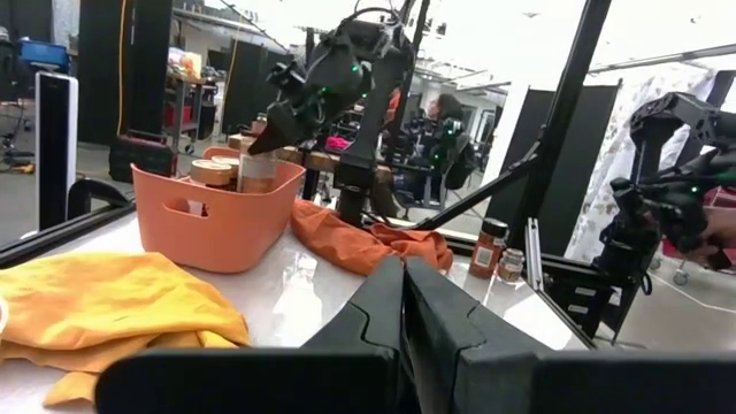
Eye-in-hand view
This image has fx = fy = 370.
How much distance lies between the spot at (694, 86) and the spot at (127, 41), point to point, in metres? Answer in JSON. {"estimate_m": 4.50}
Order the spot at (171, 277) and the spot at (130, 91) by distance to the camera: which is closest? Answer in JSON. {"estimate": "spot at (171, 277)"}
Is the spot at (127, 41) out past 2 m from the camera? Answer in JSON. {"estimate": true}
The spot at (294, 238) vs the spot at (93, 167), which is nearer the lens? Answer in JSON. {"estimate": "spot at (294, 238)"}
How much distance lies between the spot at (294, 238) and the spot at (93, 167), point to point, in metres? Answer in JSON. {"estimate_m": 3.75}
farther from camera: the spot at (694, 86) than the spot at (229, 62)? Answer in JSON. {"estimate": false}
what's the real distance the spot at (229, 62) to the spot at (171, 277)
Give it in metres. Answer in JSON. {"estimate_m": 4.88}
